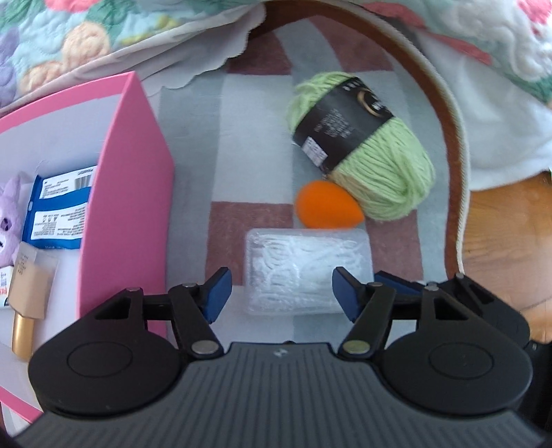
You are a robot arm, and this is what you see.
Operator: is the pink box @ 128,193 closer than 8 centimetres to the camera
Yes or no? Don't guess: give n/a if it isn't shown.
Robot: No.
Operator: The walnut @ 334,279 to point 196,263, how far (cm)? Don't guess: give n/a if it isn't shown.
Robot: n/a
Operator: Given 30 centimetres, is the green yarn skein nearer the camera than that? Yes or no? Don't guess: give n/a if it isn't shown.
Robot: Yes.
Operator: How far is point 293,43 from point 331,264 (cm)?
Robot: ~20.7 centimetres.
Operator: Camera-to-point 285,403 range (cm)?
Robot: ~4.2 centimetres.
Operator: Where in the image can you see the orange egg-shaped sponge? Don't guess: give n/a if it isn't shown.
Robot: 325,204
